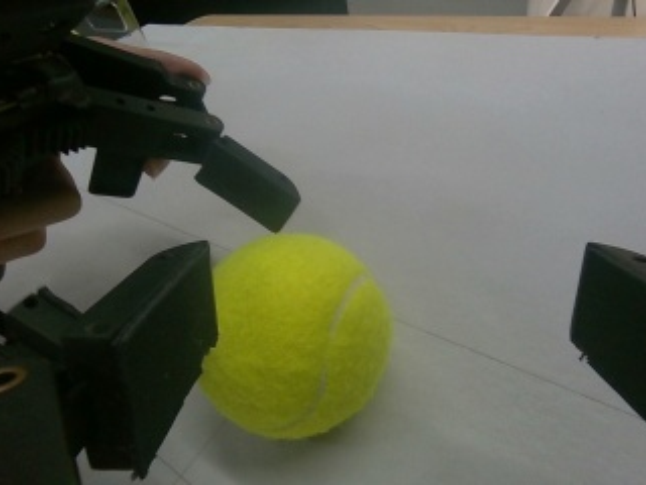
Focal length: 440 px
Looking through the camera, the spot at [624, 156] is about 223 millimetres away.
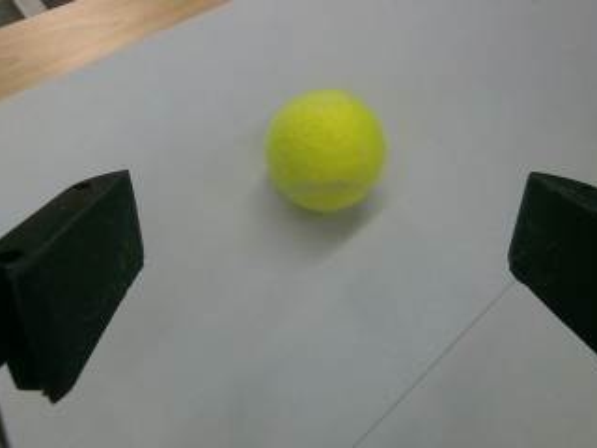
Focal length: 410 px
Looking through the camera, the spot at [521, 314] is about 227 millimetres away.
